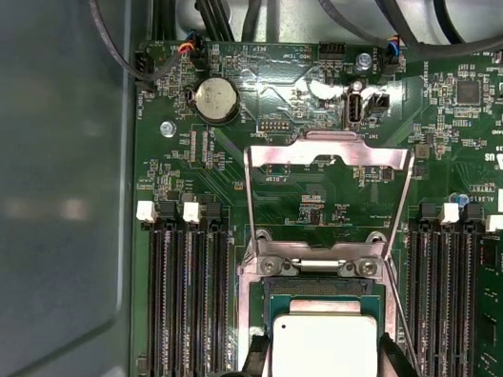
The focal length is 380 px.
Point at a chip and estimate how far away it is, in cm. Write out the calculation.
Position in the image: (468, 89)
Endpoints: (456, 92), (480, 92)
Size in pixels = 480 − 456 = 24 px
True size ≈ 1.2 cm
Distance from the camera = focal length × true size / size in pixels = 380 × 1.2 / 24 = 19.0 cm
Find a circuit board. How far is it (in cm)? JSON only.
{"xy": [491, 130], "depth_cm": 18.4}
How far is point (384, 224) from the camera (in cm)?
18.3
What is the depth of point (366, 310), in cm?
15.3
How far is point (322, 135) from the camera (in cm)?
13.0
